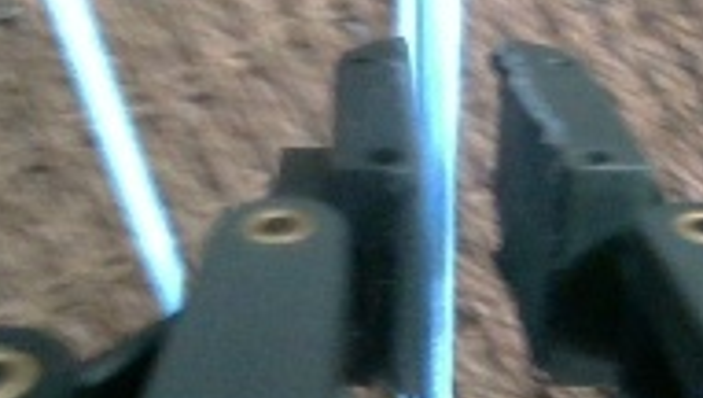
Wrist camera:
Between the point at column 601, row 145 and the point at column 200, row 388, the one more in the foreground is the point at column 200, row 388.
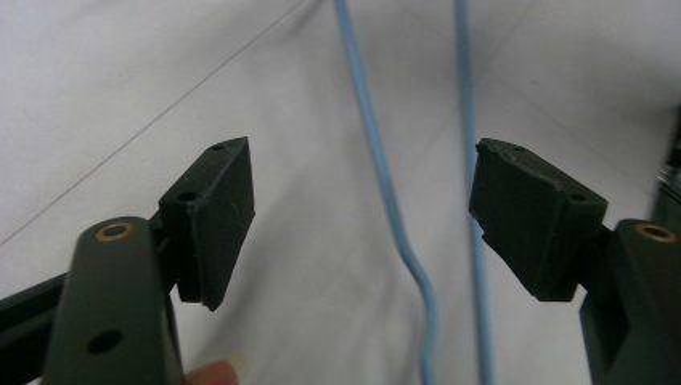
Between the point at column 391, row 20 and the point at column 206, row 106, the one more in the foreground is the point at column 206, row 106.
